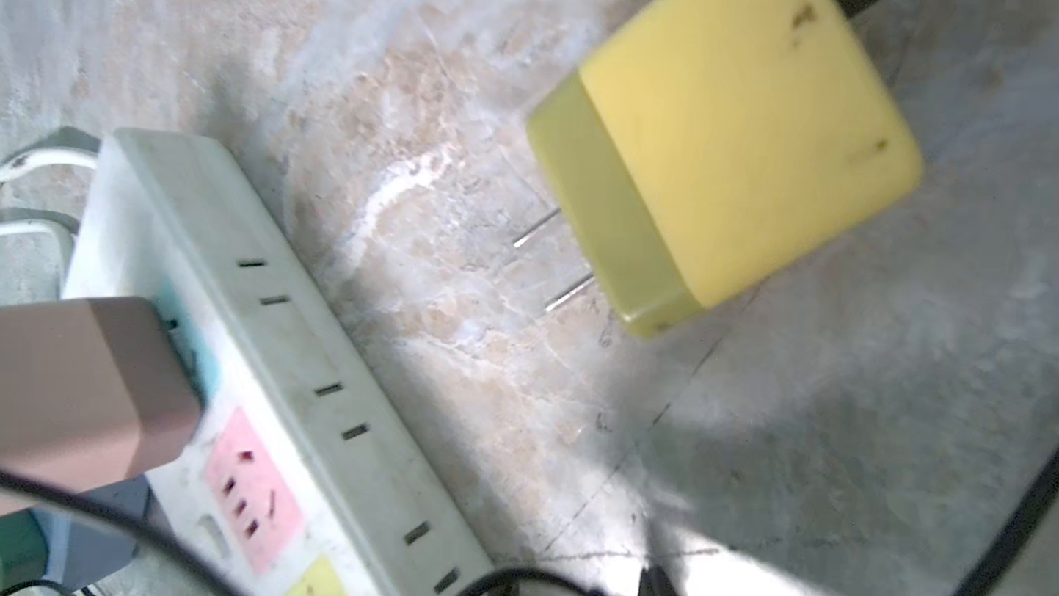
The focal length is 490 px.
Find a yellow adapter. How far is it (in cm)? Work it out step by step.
Location: (723, 122)
Edge pixels: (641, 11), (789, 264)
Size in the image = sqrt((789 - 641)^2 + (264 - 11)^2) = 293 px
True size: about 3.8 cm
Distance = focal length * true size / size in the image = 490 * 3.8 / 293 = 6.4 cm
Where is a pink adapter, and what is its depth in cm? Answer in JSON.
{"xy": [37, 405], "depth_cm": 10.9}
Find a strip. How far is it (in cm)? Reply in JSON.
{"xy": [313, 376], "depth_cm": 12.9}
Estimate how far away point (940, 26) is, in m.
0.076
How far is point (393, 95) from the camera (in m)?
0.127
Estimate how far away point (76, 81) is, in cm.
20.7
